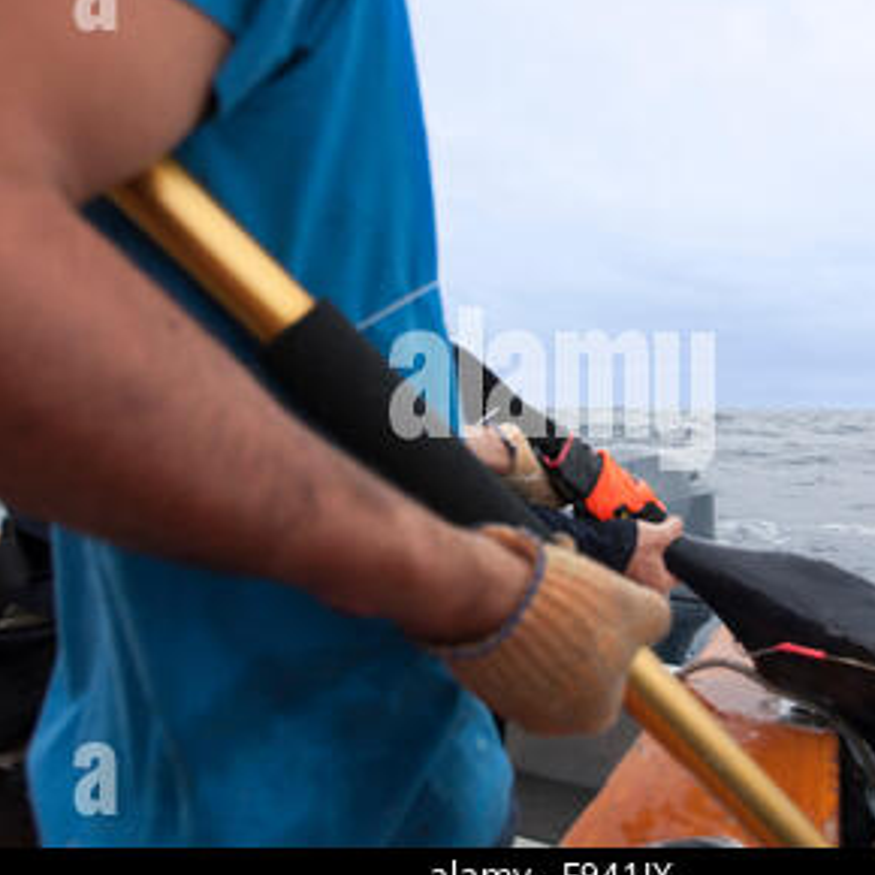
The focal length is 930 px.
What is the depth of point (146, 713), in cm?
58.6
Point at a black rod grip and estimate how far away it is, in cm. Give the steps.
Position in the image: (369, 429)
Edges: (285, 333), (544, 535)
Size in the image = √((544 - 285)² + (535 - 333)²) = 328 px
Real size ≈ 19.4 cm
Depth = focal length × real size / size in the image = 930 × 19.4 / 328 = 55.0 cm
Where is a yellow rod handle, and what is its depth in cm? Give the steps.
Position in the image: (282, 312)
Edges: (143, 179), (801, 843)
Size in the image = √((801 - 143)² + (843 - 179)²) = 935 px
Real size ≈ 51.8 cm
Depth = focal length × real size / size in the image = 930 × 51.8 / 935 = 51.5 cm
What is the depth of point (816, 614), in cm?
121.0
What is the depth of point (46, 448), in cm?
36.8
